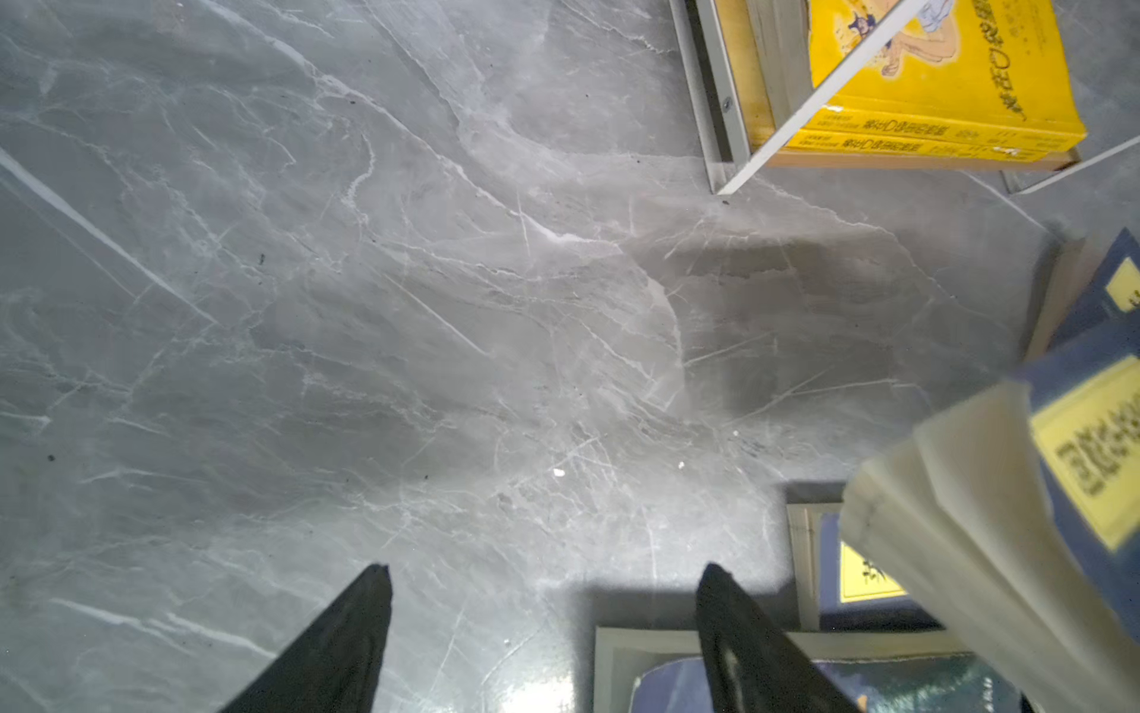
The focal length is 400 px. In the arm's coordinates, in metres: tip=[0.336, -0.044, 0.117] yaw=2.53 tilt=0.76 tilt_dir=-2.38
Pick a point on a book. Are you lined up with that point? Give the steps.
Book: pixel (968, 80)
Where the gripper would land, going straight down: (502, 535)
Gap right in the image ≈ 0.261 m
Gap up in the image ≈ 0.234 m
Image right, in the arm's axes = (cos(yaw), sin(yaw)) = (cos(2.53), sin(2.53)) = (-0.819, 0.574)
Image up, in the arm's axes = (-sin(yaw), cos(yaw)) = (-0.574, -0.819)
Move = gap right · image right + gap up · image up = 0.261 · (-0.819, 0.574) + 0.234 · (-0.574, -0.819) = (-0.348, -0.042) m
Target = tip + move = (0.336, -0.044) + (-0.348, -0.042) = (-0.012, -0.086) m
Length of the move = √((-0.348)² + (-0.042)²) = 0.351 m
Lined up (within 0.02 m)? 0.351 ≥ 0.02, so no
